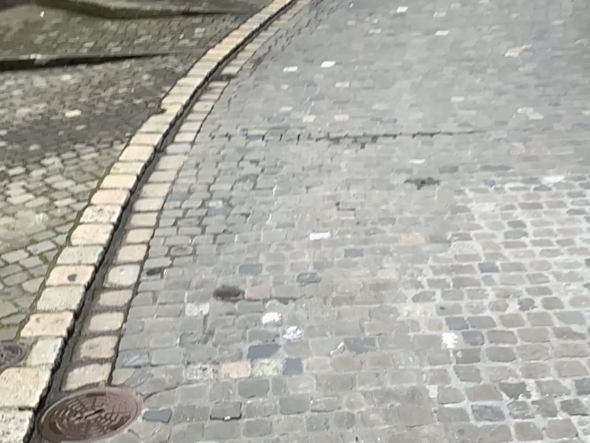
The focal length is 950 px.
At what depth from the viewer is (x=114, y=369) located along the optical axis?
3105 mm

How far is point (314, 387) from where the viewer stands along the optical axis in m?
2.94

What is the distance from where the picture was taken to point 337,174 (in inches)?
186

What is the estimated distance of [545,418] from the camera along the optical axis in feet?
8.91

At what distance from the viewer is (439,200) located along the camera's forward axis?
14.2ft

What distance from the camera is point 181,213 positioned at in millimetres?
4329

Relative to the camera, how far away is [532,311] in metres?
3.30

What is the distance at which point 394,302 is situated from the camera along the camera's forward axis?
3.42 m

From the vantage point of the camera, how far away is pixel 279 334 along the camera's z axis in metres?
3.26

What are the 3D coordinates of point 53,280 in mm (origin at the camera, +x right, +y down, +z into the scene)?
(-924, 223, 3624)
